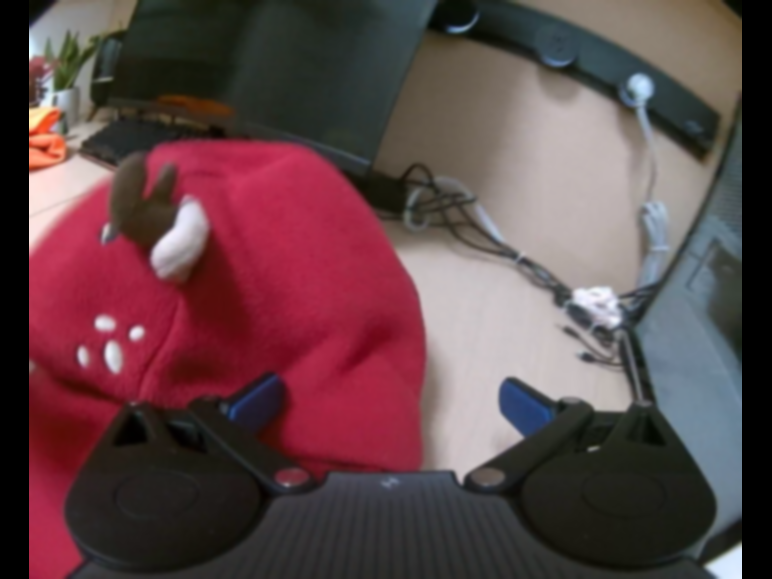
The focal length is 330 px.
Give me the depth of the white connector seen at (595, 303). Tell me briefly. I'd estimate 39.2 cm.
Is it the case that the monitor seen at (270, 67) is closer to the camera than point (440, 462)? no
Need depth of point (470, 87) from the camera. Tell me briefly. Around 39.5 cm.
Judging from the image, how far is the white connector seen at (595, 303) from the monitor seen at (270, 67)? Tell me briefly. Approximately 50.7 cm.
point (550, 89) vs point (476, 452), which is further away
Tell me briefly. Probably point (550, 89).
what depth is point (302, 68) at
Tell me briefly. 29.0 cm or so.
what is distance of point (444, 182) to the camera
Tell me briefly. It's about 47.4 cm away.
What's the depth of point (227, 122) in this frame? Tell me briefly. It's about 35.3 cm away.
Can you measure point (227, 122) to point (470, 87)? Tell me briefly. Close to 33.5 cm.
